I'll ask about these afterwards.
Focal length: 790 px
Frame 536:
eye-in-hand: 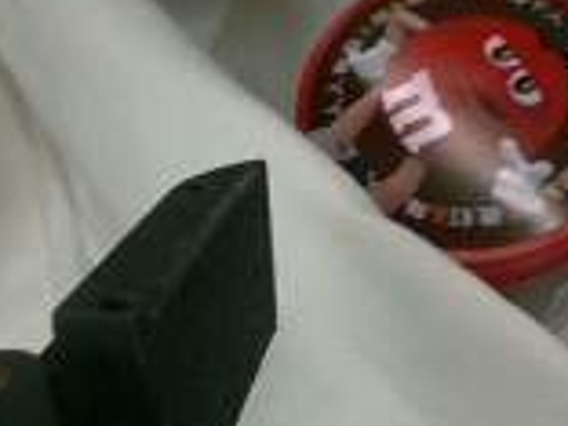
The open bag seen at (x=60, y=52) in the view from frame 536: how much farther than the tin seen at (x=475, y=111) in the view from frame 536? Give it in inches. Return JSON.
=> {"value_in": 1.0}
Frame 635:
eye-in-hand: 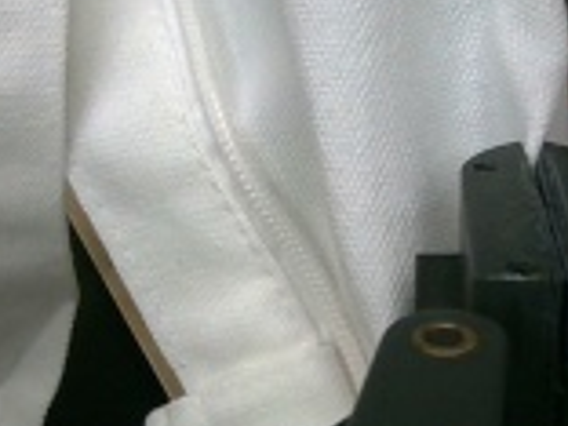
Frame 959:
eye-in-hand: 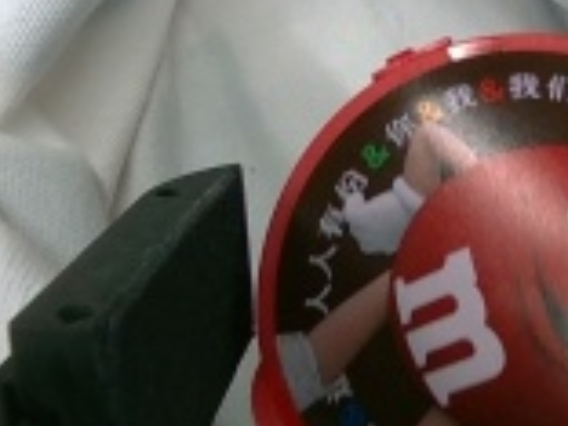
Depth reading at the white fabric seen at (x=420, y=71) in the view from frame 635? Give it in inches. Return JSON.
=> {"value_in": 3.6}
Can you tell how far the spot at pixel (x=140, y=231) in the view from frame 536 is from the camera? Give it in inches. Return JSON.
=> {"value_in": 3.2}
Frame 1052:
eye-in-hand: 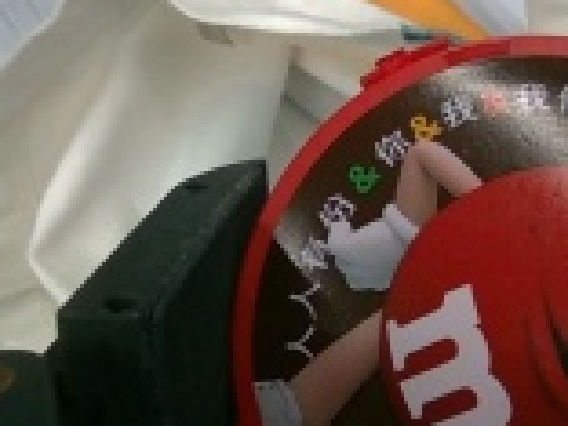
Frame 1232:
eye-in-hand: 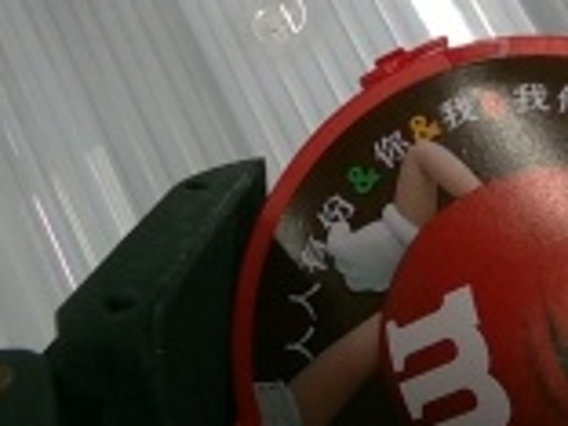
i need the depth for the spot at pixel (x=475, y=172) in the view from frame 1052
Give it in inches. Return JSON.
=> {"value_in": 3.2}
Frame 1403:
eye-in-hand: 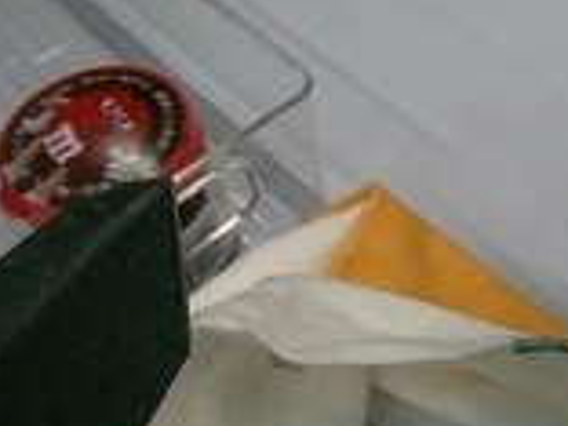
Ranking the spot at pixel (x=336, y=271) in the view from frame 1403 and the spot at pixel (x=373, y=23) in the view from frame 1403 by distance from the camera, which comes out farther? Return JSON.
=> {"value": "spot at pixel (x=373, y=23) in the view from frame 1403"}
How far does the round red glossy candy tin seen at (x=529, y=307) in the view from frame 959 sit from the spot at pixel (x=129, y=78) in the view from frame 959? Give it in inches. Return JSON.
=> {"value_in": 4.2}
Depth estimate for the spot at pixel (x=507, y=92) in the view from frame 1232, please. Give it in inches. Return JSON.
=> {"value_in": 3.1}
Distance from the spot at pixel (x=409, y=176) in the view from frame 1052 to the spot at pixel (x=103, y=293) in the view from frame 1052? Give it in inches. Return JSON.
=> {"value_in": 1.2}
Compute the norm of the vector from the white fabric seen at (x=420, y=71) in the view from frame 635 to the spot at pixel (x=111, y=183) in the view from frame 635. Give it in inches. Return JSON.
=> {"value_in": 2.1}
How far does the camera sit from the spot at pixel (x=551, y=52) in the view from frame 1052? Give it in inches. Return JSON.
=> {"value_in": 3.1}
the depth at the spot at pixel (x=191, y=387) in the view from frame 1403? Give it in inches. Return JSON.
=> {"value_in": 9.3}
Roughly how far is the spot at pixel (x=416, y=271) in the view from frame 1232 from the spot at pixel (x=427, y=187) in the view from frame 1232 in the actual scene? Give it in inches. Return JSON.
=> {"value_in": 0.3}
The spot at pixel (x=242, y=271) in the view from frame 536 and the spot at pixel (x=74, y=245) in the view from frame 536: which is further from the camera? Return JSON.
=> {"value": "spot at pixel (x=74, y=245) in the view from frame 536"}
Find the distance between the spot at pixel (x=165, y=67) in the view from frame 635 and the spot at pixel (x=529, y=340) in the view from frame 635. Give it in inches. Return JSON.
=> {"value_in": 2.8}
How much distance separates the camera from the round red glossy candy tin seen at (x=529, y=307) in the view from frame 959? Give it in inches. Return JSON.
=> {"value_in": 3.3}
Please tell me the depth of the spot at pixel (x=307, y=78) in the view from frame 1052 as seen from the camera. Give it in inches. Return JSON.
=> {"value_in": 11.3}
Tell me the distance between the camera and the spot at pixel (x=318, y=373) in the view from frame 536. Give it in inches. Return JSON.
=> {"value_in": 4.4}
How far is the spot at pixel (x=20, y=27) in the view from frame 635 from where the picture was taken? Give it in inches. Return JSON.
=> {"value_in": 5.4}
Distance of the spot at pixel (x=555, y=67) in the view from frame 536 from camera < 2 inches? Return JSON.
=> {"value": false}
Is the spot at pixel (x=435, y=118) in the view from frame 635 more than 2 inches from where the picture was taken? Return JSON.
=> {"value": true}
